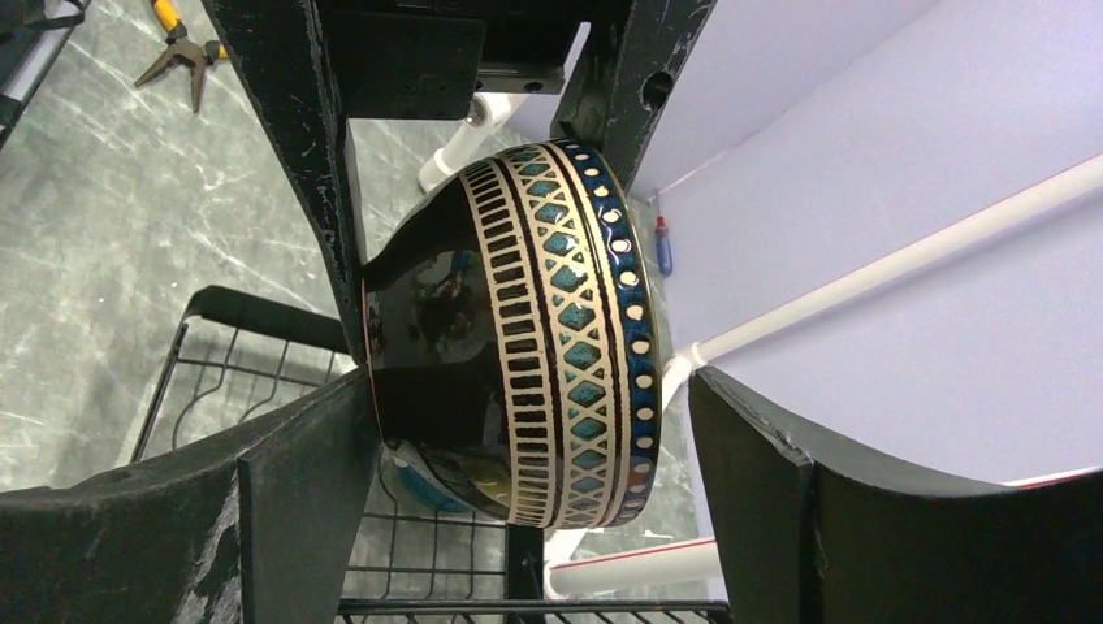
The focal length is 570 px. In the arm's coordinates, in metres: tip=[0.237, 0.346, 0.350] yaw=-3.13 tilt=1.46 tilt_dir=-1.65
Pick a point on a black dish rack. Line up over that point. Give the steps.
Black dish rack: pixel (442, 566)
Going straight down, the gripper lands at: (540, 380)
Error right in the image ≈ 0.161 m (as if seen from straight overhead; perspective puts the point's pixel left of the landing spot)
Error up in the image ≈ 0.002 m
Image right, in the arm's axes = (cos(yaw), sin(yaw)) = (cos(-3.13), sin(-3.13)) = (-1.000, -0.012)
Image up, in the arm's axes = (-sin(yaw), cos(yaw)) = (0.012, -1.000)
Move = error right × image right + error up × image up = 0.161 × (-1.000, -0.012) + 0.002 × (0.012, -1.000) = (-0.161, -0.004) m
Target = tip + move = (0.237, 0.346) + (-0.161, -0.004) = (0.076, 0.342) m
Length of the move = √((-0.161)² + (-0.004)²) = 0.161 m
Lined up before moving (within 0.02 m)? 0.161 ≥ 0.02, so no
